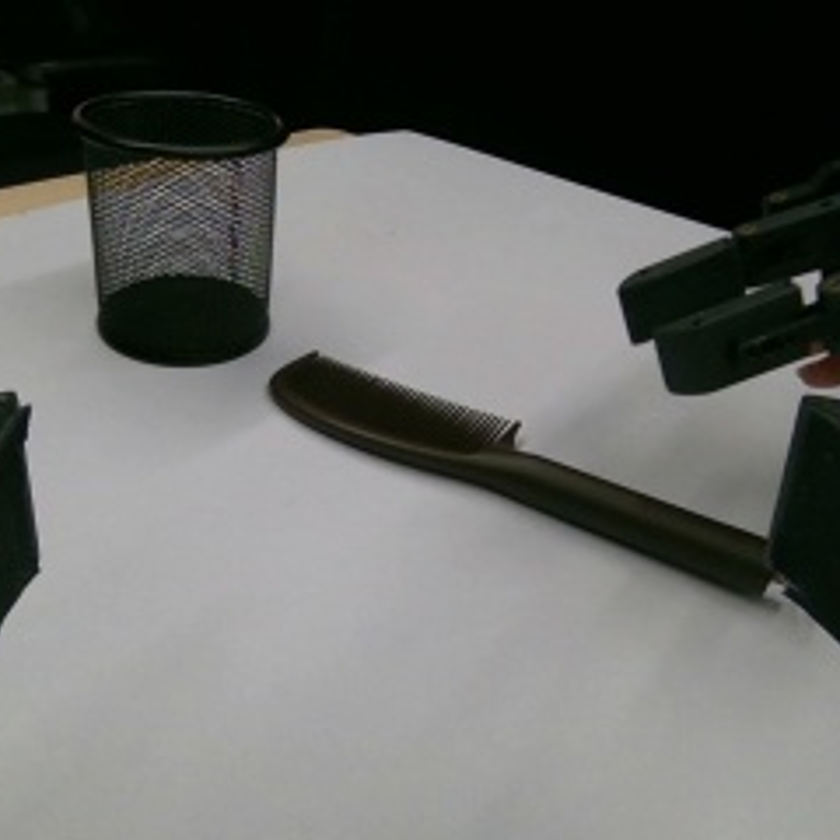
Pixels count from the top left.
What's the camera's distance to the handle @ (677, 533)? 10.3 in
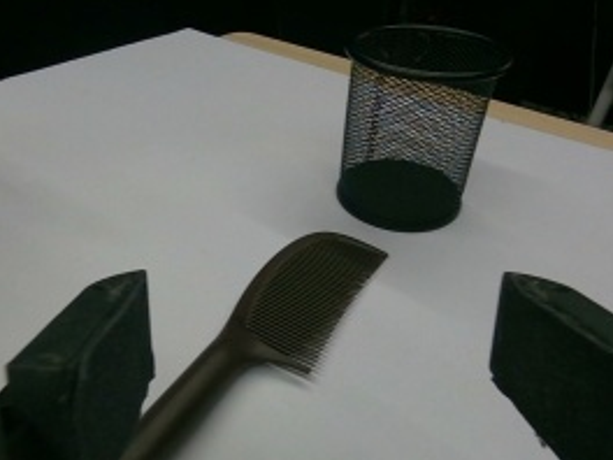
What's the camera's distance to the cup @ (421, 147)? 10.9 in
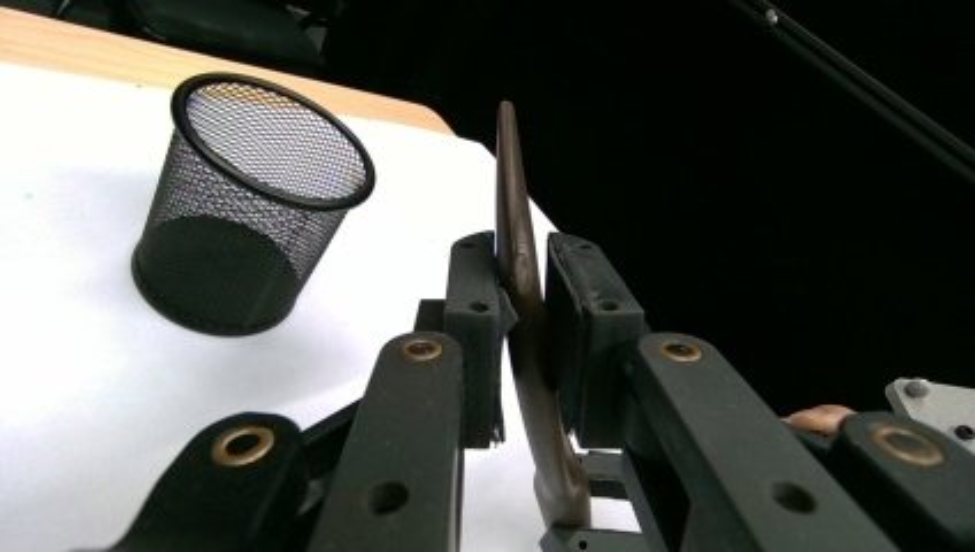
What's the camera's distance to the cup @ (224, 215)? 8.0 in
